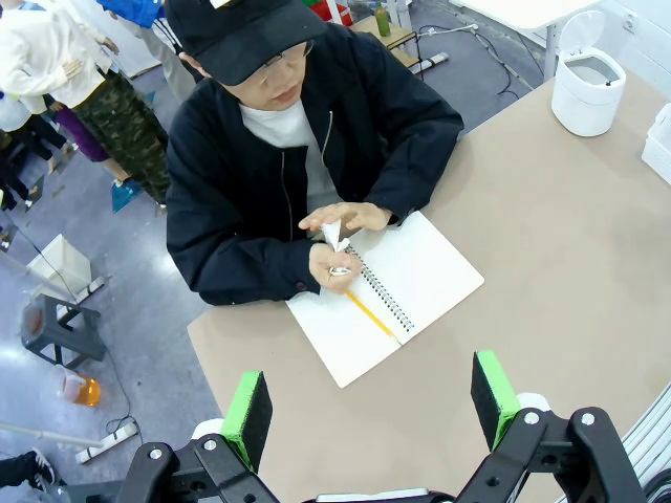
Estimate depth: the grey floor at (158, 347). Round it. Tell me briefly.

Maybe 172 cm.

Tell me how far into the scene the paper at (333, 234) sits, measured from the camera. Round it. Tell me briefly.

The paper at (333, 234) sits about 54 cm away.

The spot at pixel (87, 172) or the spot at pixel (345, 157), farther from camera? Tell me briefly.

It would be the spot at pixel (87, 172).

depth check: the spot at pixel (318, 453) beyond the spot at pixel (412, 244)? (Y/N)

N

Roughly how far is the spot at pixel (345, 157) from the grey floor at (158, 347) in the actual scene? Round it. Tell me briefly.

~149 cm

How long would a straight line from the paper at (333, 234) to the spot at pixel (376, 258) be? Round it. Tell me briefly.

Around 12 cm.

